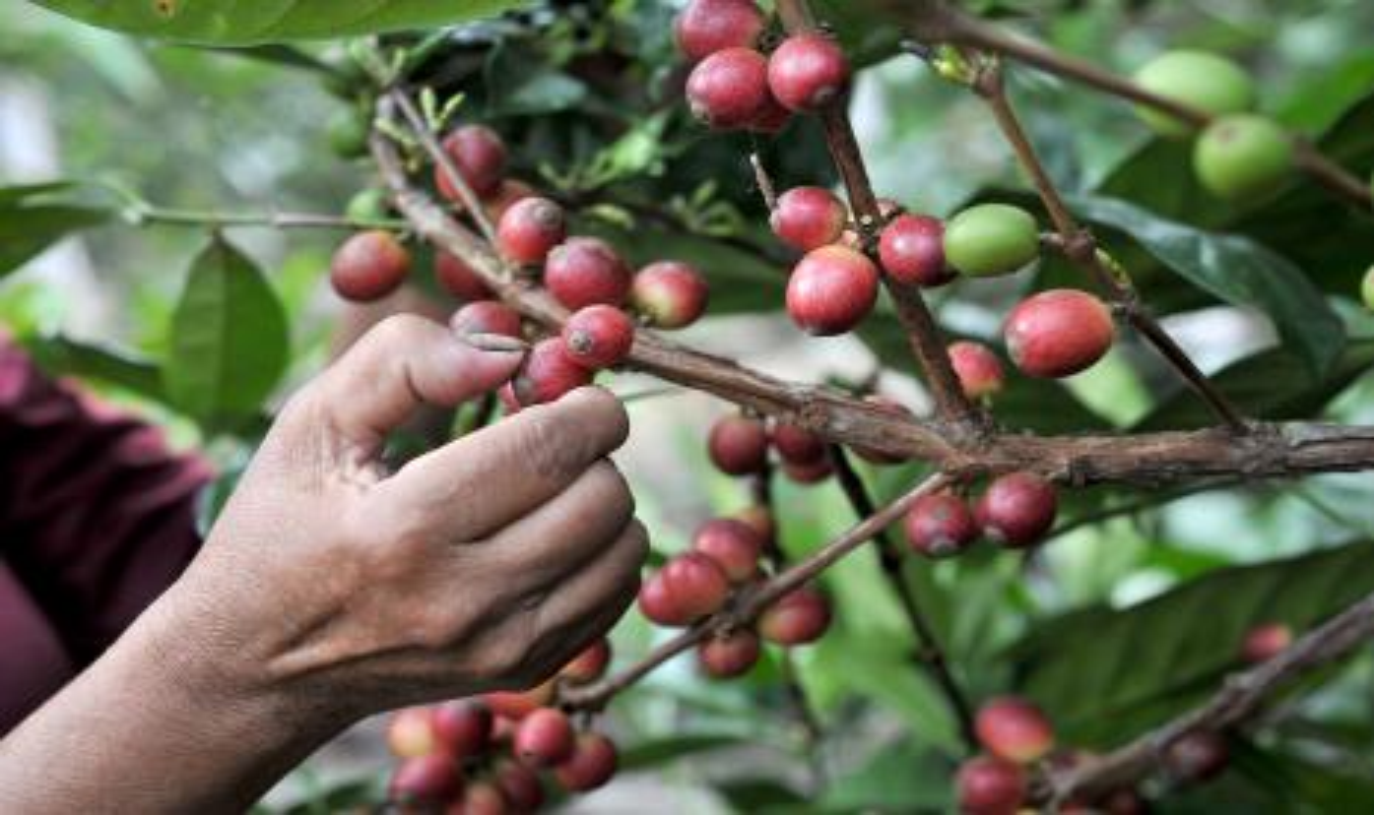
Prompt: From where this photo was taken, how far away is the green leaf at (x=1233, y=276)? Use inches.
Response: 17.8 inches

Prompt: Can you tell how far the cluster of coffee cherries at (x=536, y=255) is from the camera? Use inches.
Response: 17.2 inches

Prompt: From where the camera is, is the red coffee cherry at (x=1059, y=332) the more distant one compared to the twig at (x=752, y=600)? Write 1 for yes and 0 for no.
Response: 0

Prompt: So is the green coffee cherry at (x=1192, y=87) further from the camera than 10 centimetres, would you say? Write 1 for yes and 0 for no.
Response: 1

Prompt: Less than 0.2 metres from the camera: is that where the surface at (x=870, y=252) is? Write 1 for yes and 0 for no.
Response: 0

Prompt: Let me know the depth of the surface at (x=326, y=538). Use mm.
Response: 392 millimetres

